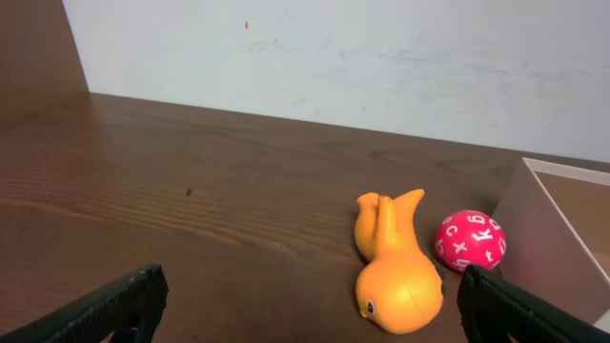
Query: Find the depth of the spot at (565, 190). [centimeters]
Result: 33.9
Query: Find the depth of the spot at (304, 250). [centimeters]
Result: 33.1
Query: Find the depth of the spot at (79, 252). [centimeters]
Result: 30.2
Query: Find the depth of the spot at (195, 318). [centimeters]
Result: 25.6
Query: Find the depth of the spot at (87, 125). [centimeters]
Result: 53.1
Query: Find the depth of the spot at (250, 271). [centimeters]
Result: 30.2
